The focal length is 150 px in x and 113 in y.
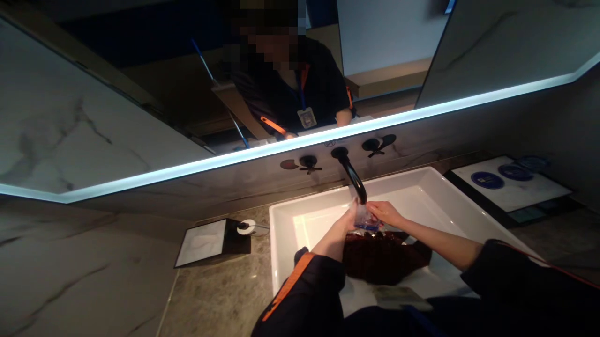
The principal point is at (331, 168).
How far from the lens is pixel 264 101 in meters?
0.590

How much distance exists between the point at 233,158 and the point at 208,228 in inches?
15.34

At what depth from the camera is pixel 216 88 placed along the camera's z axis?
177.2cm

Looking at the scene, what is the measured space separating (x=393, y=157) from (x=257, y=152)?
48.8 centimetres

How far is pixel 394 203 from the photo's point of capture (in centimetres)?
63.5

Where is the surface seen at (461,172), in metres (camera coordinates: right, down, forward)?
(0.509, 0.023, 0.591)

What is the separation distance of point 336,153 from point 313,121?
384 mm

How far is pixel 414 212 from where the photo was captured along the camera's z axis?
22.71 inches

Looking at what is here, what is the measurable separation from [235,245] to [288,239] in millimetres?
280

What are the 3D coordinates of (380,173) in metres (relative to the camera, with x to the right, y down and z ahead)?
(0.226, 0.032, 0.697)

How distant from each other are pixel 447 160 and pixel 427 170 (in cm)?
30.3

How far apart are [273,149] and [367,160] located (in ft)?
1.177

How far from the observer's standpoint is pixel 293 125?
693 mm

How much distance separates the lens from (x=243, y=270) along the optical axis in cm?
52.7

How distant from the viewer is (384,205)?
1.358ft

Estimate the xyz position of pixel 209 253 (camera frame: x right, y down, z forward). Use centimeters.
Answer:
(-37.0, 34.0, 45.4)

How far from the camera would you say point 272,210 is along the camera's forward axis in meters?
0.506

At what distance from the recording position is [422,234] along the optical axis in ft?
1.088
